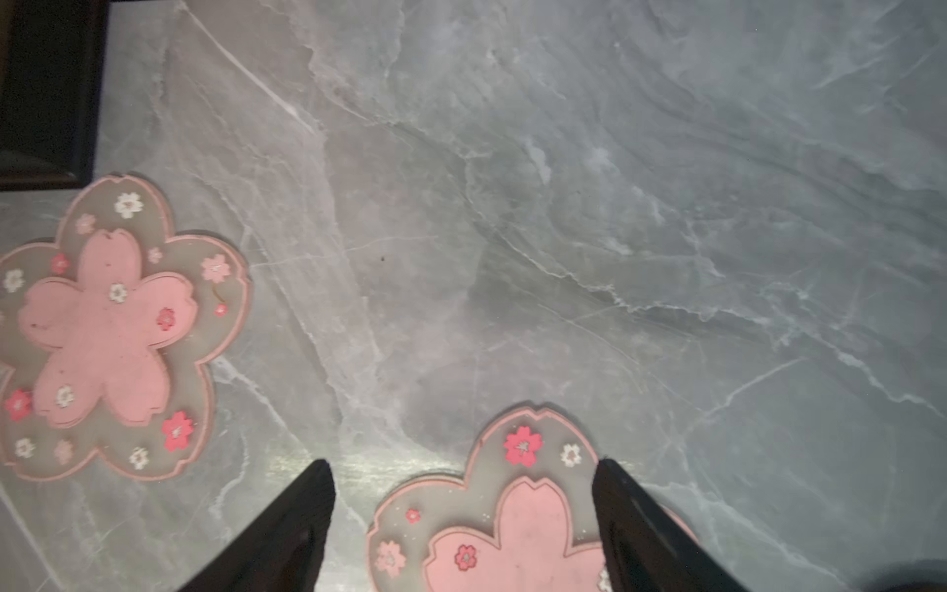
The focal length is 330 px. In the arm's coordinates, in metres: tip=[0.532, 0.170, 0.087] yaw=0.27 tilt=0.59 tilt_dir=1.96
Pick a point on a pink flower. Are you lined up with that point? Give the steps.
Pink flower: at (524, 442)
Spot straight below the gripper: (470, 413)
Gap right in the image ≈ 0.026 m
Gap up in the image ≈ -0.012 m
Image right, in the arm's axes = (cos(yaw), sin(yaw)) = (cos(0.27), sin(0.27)) = (0.964, 0.267)
Image up, in the arm's axes = (-sin(yaw), cos(yaw)) = (-0.267, 0.964)
Move = gap right · image right + gap up · image up = 0.026 · (0.964, 0.267) + (-0.012) · (-0.267, 0.964) = (0.028, -0.005) m
New position = tip + move = (0.532, 0.170) + (0.028, -0.005) = (0.560, 0.165) m
Length of the move = √(0.028² + (-0.005)²) = 0.028 m
Lined up (within 0.02 m)? 0.028 ≥ 0.02, so no
